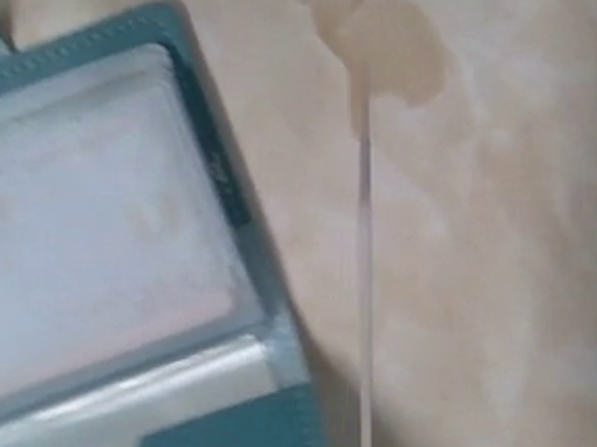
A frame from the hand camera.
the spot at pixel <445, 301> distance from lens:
20 centimeters
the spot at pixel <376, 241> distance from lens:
20 centimeters
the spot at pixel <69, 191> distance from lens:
19 centimeters
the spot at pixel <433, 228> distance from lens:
20 centimeters
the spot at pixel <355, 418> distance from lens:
20 centimeters
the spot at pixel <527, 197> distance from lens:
20 centimeters
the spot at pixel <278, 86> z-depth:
20 centimeters
